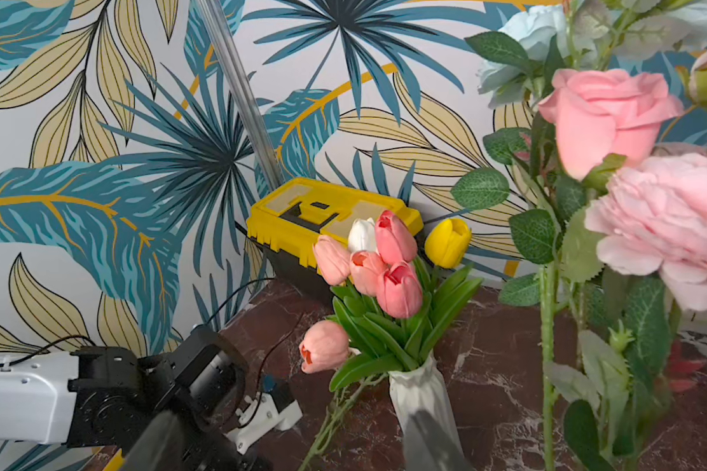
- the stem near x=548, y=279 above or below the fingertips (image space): above
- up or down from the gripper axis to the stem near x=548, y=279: down
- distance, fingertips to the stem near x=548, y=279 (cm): 24
